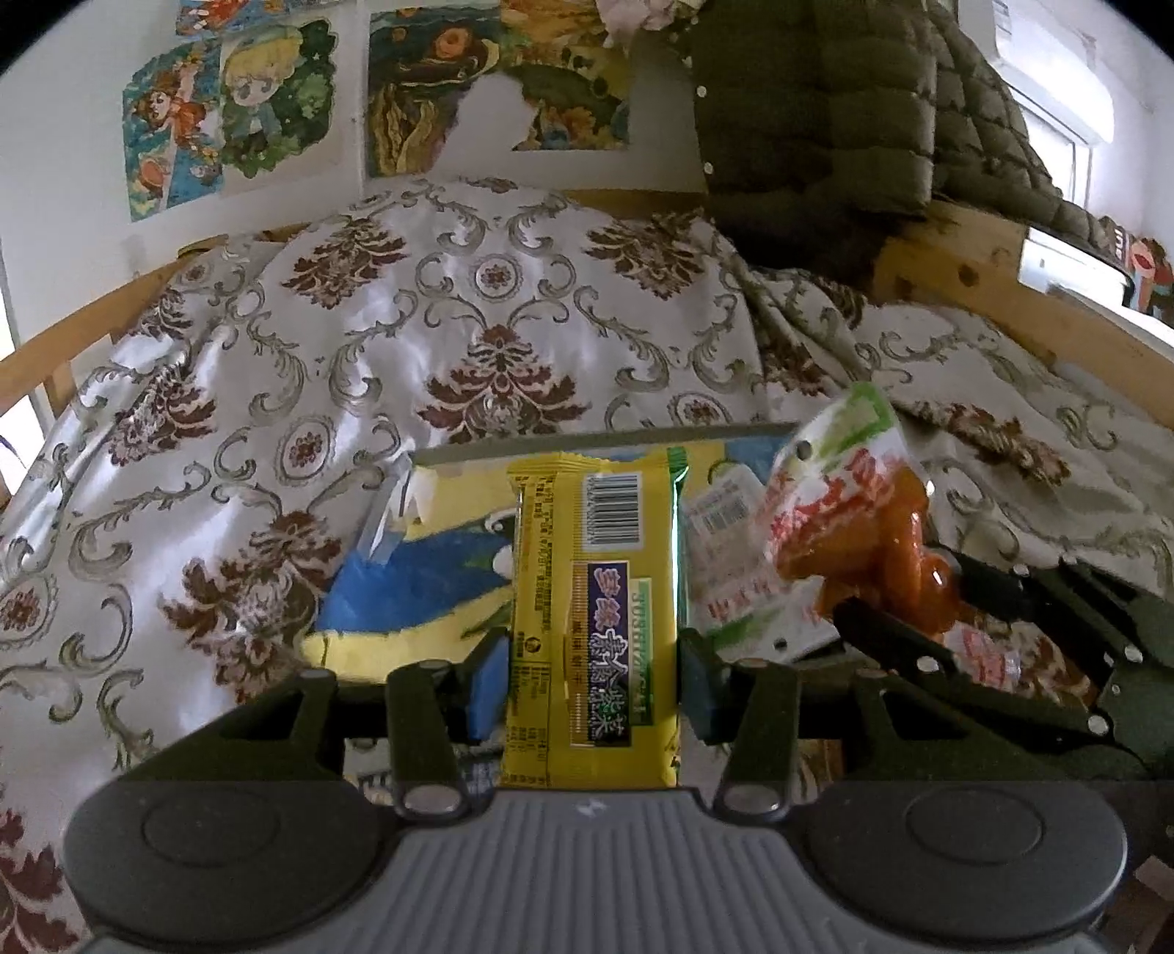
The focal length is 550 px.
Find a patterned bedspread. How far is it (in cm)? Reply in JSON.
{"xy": [177, 531], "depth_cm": 32.4}
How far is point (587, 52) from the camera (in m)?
0.793
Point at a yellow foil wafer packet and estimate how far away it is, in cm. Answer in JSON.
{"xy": [596, 548], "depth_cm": 15.3}
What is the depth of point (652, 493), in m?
0.157
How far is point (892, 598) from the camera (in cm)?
17.4
